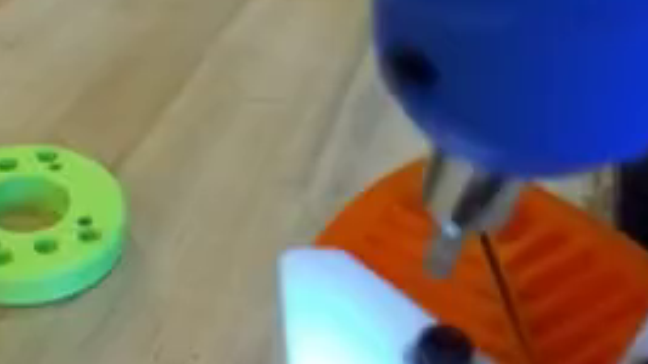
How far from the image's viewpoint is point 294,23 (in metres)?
0.582

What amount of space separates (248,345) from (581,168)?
0.268 metres

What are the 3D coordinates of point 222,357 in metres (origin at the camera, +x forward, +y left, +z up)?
(0.358, 0.042, -0.071)

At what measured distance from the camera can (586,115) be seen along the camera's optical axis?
0.105 metres

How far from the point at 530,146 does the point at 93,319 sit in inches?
11.20

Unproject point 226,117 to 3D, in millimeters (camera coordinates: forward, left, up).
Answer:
(487, 54, 36)

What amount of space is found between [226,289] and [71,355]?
7.4cm

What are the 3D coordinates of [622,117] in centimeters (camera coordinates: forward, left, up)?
(10.6, -3.4, 0.8)

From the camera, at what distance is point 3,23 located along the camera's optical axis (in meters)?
0.524

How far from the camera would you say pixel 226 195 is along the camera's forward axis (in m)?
0.436

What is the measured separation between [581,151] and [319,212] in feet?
1.079

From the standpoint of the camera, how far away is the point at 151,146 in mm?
454

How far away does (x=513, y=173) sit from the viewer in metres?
0.117

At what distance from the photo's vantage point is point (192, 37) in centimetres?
54.4

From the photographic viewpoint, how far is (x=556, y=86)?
0.335 feet

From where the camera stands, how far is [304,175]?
45.8 cm
